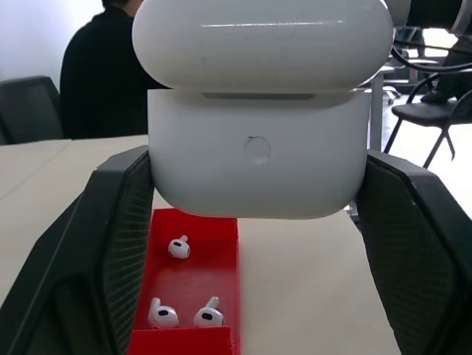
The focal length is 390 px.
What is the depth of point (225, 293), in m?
0.257
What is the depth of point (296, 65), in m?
0.075
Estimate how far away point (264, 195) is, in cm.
8.6
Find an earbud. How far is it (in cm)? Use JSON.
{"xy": [162, 316], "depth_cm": 22.1}
